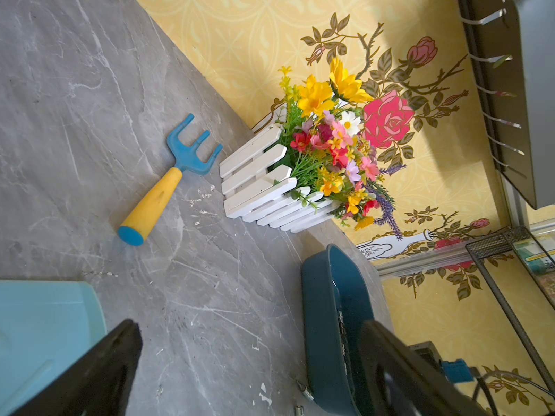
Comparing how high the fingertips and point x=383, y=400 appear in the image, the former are higher.
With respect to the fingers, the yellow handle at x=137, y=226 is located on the left.
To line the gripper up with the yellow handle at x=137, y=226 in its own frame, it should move 10.0 cm left and 2.7 cm down.
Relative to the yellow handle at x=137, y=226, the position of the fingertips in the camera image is lower.
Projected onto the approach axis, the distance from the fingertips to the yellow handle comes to 11.9 cm.
